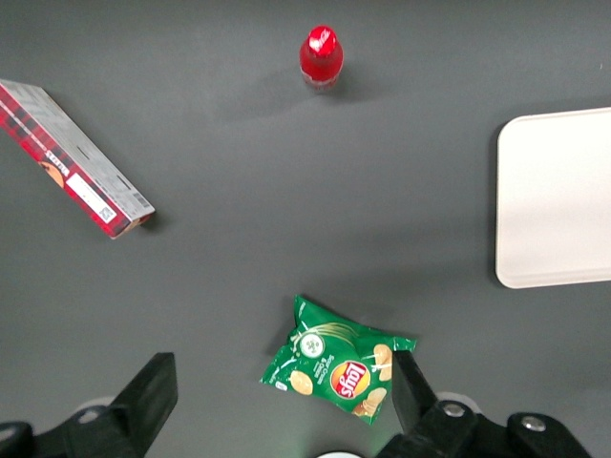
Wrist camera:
### What is the depth value of the tray at 558,196 in centimetres? No need to be exact. Number only.
55

### Point 338,270 further away than the red cookie box at 72,156? Return a boolean.
True

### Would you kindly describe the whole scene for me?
Several items are spread out on a plain dark grey surface, including a green snack bag, a red-capped bottle, a red and grey box and a pale rounded rectangular object. Black gripper parts reach in from the bottom of the view.

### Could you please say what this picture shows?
It shows a grey surface seen from above with a few packaged goods, a small bottle and a pale rectangular item, with dark gripper fingers at the lower edge.

### What depth does the camera see point 430,355 at in centimetres? No need to be exact. Number only.
62

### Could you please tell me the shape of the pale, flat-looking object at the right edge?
It looks like a rectangle with rounded corners.

### Point 224,75 or point 475,353: which one is nearer the camera?
point 224,75

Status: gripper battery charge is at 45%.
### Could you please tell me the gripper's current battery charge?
It is 45%.

